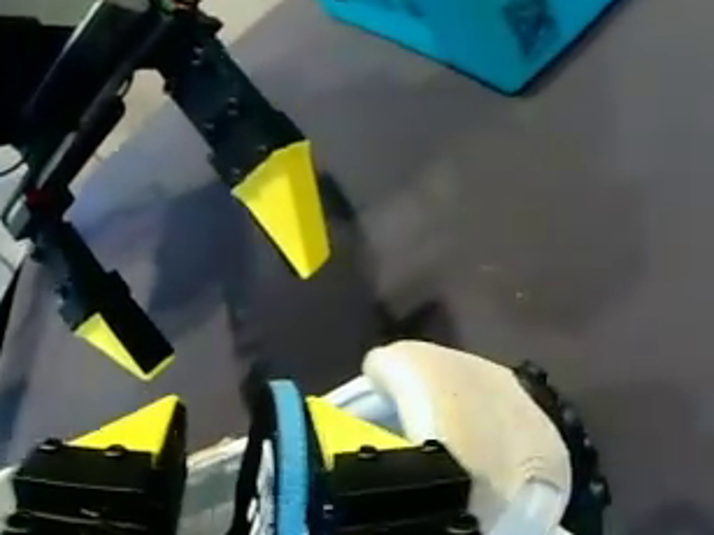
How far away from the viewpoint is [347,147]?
386 millimetres

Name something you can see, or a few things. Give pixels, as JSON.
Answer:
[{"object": "insole", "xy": [275, 517]}]

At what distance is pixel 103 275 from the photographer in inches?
7.34

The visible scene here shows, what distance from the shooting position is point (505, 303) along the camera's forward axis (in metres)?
0.238

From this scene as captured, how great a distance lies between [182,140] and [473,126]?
0.424 meters

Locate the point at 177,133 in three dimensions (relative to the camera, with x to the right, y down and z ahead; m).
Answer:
(-0.244, -0.185, 0.628)

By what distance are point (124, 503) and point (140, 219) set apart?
1.696ft

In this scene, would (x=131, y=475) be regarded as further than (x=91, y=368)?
No

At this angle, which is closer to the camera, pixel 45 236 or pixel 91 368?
pixel 45 236

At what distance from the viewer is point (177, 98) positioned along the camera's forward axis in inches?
5.56

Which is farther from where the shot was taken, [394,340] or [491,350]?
[394,340]

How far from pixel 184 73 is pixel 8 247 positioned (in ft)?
2.723

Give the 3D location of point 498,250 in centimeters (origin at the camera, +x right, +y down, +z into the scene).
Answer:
(7.7, -0.8, 25.7)

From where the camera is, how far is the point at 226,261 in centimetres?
38.6

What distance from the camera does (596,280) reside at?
21.6cm

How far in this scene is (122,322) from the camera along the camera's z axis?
0.184m

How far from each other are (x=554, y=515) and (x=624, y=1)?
0.351 m

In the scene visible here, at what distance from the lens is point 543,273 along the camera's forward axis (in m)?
0.235
